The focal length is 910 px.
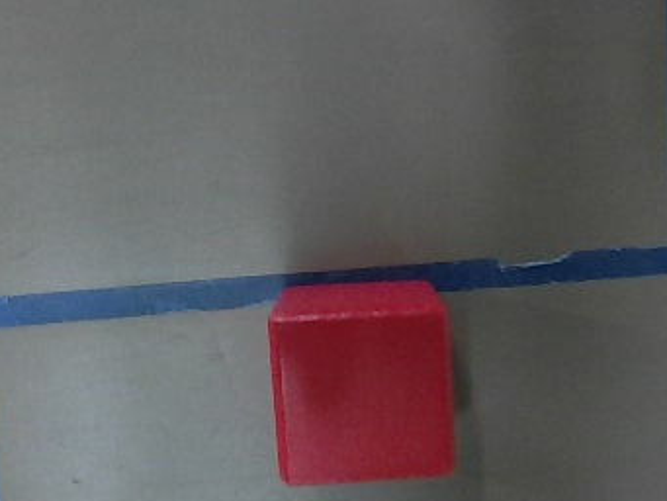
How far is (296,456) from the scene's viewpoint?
9.66 inches

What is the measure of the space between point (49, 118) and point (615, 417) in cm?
20.4

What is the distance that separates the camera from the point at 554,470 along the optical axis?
296 millimetres

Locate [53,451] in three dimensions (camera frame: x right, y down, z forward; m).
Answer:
(-0.092, 0.066, 0.298)

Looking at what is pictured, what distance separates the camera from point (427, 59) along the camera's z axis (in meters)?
0.284

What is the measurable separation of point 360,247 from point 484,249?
0.129 ft

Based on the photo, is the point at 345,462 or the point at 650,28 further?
the point at 650,28

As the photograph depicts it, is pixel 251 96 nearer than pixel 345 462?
No

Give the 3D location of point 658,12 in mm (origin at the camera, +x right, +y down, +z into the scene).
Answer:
(99, -73, 282)

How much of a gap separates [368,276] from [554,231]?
6.1cm

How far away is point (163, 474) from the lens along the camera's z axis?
29.8cm

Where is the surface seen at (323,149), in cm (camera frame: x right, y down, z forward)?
(-0.3, -3.1, 28.7)

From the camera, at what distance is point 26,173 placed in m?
0.289

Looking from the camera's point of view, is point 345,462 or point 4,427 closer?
point 345,462

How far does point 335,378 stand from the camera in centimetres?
24.4

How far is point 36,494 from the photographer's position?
29.9cm

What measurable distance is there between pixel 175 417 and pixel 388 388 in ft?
0.285

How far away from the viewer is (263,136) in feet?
0.942

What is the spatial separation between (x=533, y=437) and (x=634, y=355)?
4.3 centimetres

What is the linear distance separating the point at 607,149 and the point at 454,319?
0.072m

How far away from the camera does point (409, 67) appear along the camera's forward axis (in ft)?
0.933
